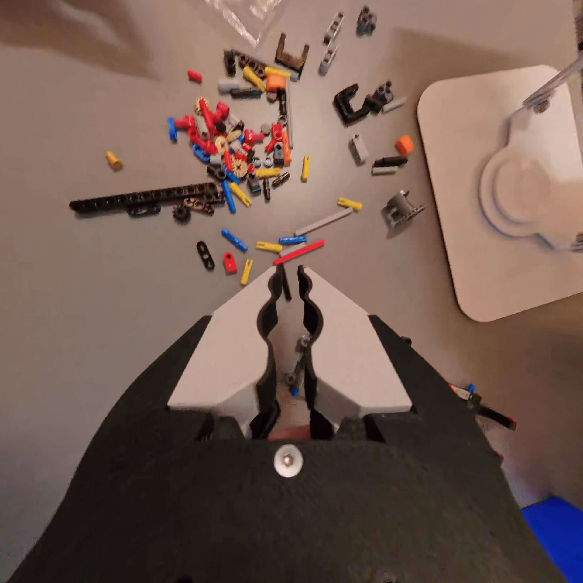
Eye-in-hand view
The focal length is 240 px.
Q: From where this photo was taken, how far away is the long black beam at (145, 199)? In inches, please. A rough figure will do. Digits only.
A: 7
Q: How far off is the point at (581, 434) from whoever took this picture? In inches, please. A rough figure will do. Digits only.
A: 10
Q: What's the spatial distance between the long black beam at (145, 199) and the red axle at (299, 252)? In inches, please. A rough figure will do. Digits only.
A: 5
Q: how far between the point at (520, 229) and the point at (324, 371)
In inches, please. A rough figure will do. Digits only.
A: 11
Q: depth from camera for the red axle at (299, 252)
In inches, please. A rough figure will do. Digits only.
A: 8
